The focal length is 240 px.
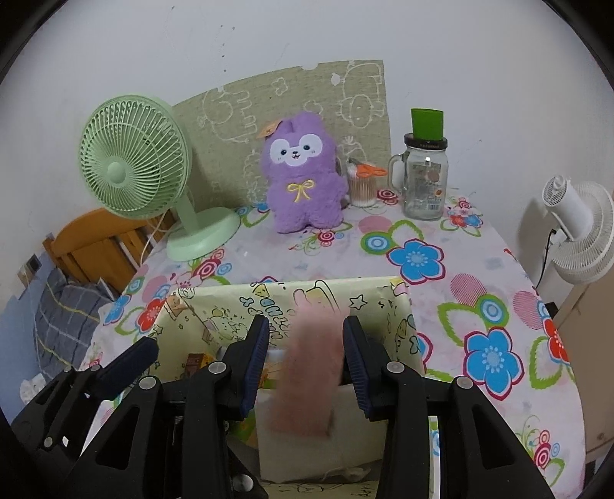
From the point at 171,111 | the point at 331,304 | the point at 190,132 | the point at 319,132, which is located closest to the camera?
the point at 331,304

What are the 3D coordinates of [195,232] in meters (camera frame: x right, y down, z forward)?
(-0.220, -0.062, 0.437)

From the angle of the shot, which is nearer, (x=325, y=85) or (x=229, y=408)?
(x=229, y=408)

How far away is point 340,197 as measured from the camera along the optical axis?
38.3 cm

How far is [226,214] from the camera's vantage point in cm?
47.2

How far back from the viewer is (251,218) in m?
0.48

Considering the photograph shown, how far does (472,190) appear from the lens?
448 millimetres

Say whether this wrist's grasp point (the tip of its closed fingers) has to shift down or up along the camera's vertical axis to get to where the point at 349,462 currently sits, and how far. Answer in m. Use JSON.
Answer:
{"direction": "down", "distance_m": 0.094}

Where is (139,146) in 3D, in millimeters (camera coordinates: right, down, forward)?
(-222, -157, 232)

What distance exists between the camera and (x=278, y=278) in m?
0.33

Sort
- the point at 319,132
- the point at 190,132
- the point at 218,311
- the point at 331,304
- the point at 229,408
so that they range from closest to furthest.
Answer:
the point at 229,408 < the point at 331,304 < the point at 218,311 < the point at 319,132 < the point at 190,132

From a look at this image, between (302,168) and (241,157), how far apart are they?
7.27 inches

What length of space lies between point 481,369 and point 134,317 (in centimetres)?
48.4

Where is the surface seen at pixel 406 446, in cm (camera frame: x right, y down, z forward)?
(2.6, 4.7, 4.3)

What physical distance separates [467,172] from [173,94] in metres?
0.68

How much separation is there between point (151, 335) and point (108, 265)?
816mm

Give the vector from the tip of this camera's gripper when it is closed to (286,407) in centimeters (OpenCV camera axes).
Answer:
(-1.3, 5.5, 0.1)

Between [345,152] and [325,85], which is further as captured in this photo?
[345,152]

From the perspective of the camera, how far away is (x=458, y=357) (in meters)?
0.19

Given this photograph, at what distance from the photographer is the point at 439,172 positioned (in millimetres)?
304

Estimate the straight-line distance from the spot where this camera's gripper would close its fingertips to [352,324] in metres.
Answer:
0.03

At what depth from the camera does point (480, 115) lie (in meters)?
0.33

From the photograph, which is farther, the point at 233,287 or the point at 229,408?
the point at 233,287

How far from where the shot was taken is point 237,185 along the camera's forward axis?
0.50 metres

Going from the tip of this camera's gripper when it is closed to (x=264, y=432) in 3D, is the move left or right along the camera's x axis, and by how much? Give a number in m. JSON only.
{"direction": "left", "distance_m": 0.027}

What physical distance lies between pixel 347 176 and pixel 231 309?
327mm

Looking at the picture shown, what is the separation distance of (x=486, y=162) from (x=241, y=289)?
58.4 cm
